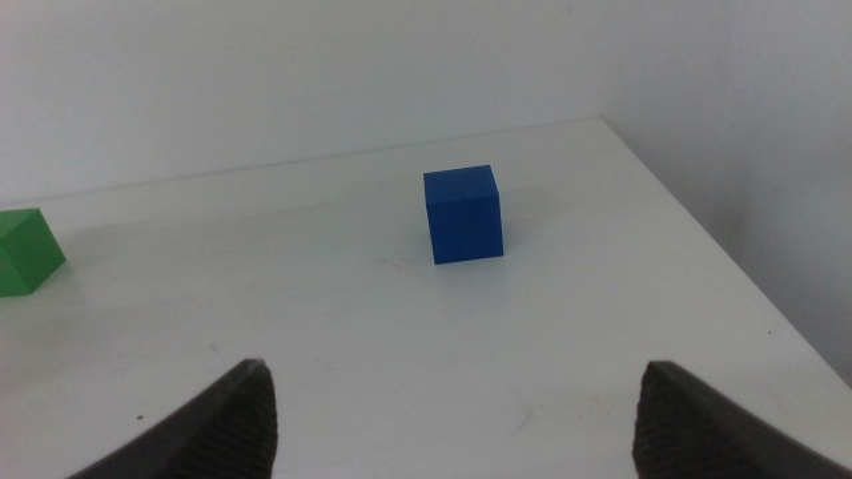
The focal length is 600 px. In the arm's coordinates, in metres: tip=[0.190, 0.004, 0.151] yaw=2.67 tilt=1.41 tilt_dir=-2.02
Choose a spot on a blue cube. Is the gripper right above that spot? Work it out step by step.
Blue cube: at (465, 214)
Where the gripper would land: below the image
Gap right in the image ≈ 0.007 m
Gap up in the image ≈ 0.281 m
Image right, in the arm's axes = (cos(yaw), sin(yaw)) = (cos(2.67), sin(2.67)) = (-0.891, 0.454)
Image up, in the arm's axes = (-sin(yaw), cos(yaw)) = (-0.454, -0.891)
Move = gap right × image right + gap up × image up = 0.007 × (-0.891, 0.454) + 0.281 × (-0.454, -0.891) = (-0.134, -0.247) m
Target = tip + move = (0.190, 0.004) + (-0.134, -0.247) = (0.056, -0.243) m
Length of the move = √((-0.134)² + (-0.247)²) = 0.281 m
Lined up (within 0.02 m)? 0.281 ≥ 0.02, so no
